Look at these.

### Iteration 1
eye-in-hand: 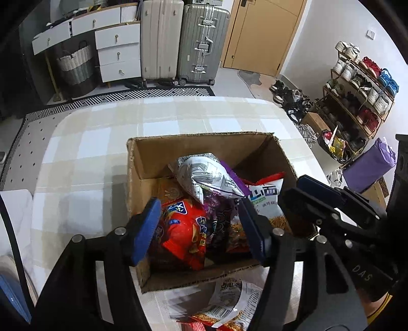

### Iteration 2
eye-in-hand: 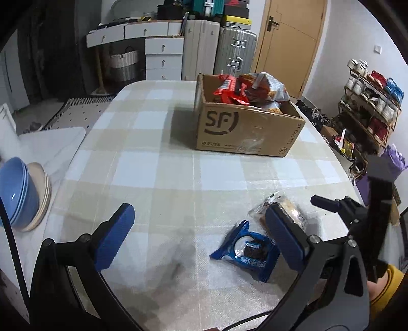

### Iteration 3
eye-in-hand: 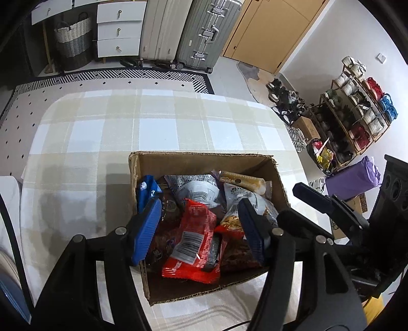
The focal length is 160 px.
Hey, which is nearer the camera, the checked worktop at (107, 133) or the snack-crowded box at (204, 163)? The snack-crowded box.
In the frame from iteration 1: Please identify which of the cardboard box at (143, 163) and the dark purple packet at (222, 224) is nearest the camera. Should be the dark purple packet.
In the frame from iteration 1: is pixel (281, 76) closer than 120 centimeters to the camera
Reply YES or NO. NO
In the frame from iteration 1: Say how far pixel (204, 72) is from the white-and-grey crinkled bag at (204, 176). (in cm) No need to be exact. It comes to 138 centimeters.
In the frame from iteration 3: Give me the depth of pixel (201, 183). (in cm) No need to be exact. Approximately 19 centimeters.
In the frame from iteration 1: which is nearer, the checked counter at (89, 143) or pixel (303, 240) It looks like pixel (303, 240) is nearer.
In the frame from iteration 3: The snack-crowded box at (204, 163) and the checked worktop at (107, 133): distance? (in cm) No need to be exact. I get 20 centimeters.
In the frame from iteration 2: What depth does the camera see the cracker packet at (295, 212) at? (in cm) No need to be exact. The camera is 21 centimeters from the cracker packet at (295, 212).
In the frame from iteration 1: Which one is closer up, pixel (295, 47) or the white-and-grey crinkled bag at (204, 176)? That's the white-and-grey crinkled bag at (204, 176).
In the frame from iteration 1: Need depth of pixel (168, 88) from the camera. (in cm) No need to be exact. It's about 124 centimeters away.
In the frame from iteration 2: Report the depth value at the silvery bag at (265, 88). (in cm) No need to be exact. The camera is 24 centimeters from the silvery bag at (265, 88).
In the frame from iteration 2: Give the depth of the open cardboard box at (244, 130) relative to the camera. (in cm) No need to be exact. 25 centimeters or so.
